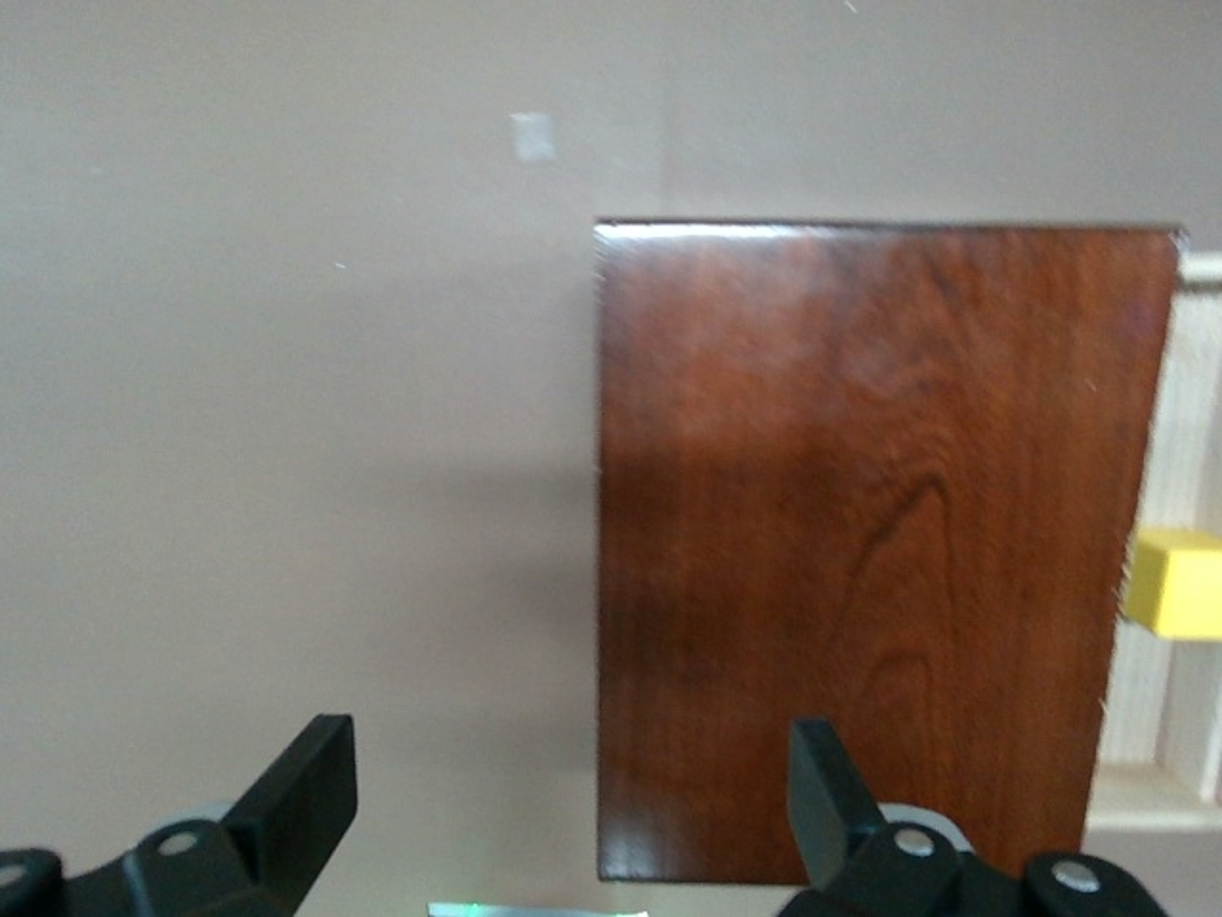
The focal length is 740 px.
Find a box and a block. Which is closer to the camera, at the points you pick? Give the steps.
Box: pixel (879, 537), depth ≈ 35.1 cm
Block: pixel (1175, 583), depth ≈ 40.1 cm
Comparison: 35.1 < 40.1
Closer to the camera: box
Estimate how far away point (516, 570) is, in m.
0.58
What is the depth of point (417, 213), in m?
0.53
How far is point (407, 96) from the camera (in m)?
0.51
